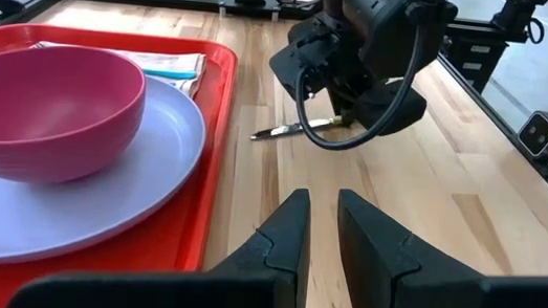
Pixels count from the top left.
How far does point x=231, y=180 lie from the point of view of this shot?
34.1 centimeters.

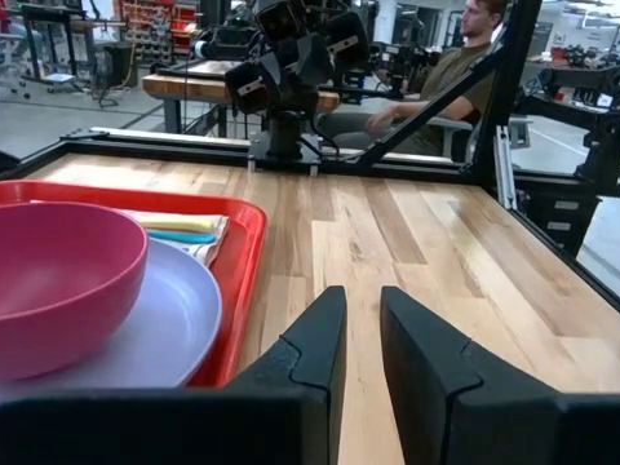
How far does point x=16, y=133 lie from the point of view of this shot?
345.0 centimeters.

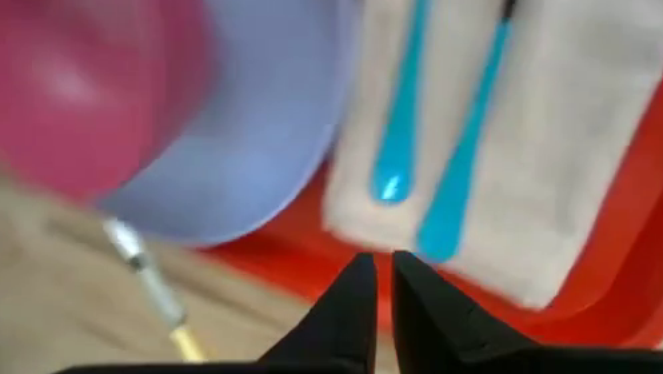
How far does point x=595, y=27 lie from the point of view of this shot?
15.7 centimeters.

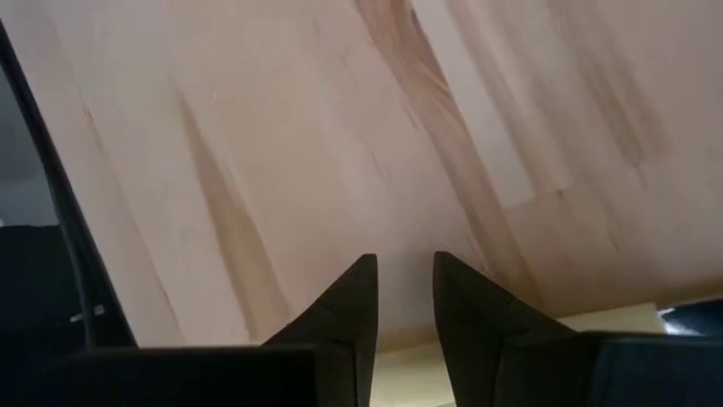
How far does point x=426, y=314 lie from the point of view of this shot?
12.1 centimeters.

